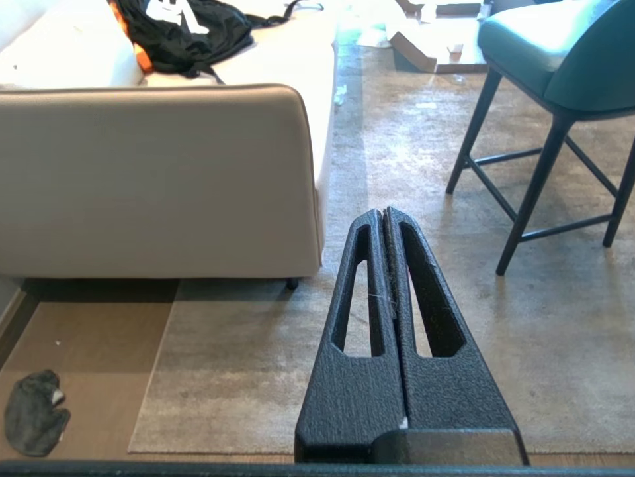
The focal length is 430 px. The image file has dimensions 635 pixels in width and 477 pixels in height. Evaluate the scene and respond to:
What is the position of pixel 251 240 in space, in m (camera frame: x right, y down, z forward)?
(-0.151, 0.006, 0.998)

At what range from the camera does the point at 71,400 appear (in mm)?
1090

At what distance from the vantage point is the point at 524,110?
173.8 cm

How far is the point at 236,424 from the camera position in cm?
101.2

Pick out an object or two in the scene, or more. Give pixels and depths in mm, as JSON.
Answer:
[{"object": "wood floor", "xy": [96, 344], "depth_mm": 1186}, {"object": "small dark grey cloth", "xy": [36, 413], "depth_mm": 1029}]

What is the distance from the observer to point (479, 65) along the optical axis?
1.921 m

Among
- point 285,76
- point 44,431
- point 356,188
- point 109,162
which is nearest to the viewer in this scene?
point 109,162

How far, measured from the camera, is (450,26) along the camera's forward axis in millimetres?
2231

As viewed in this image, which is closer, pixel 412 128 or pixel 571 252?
pixel 571 252

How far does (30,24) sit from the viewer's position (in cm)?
104.6

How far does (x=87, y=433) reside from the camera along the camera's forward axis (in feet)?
3.395

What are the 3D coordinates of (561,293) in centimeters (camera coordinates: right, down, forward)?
(70.0, 15.7, 116.6)

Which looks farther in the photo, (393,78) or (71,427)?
(393,78)

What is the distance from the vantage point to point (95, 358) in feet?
3.795

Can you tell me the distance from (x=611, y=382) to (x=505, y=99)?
125.5 centimetres

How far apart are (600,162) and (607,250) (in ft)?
1.436

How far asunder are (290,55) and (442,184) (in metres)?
0.664

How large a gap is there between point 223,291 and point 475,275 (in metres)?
0.743
